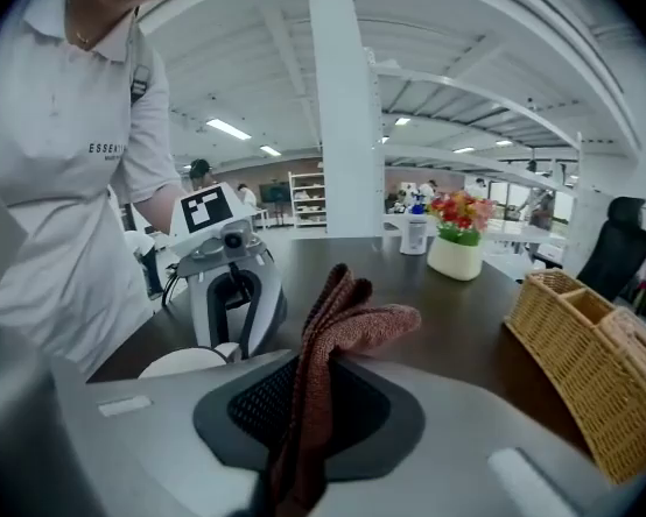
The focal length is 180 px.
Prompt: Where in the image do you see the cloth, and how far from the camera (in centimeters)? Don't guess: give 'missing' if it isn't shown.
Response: [330, 323], 8.2 cm

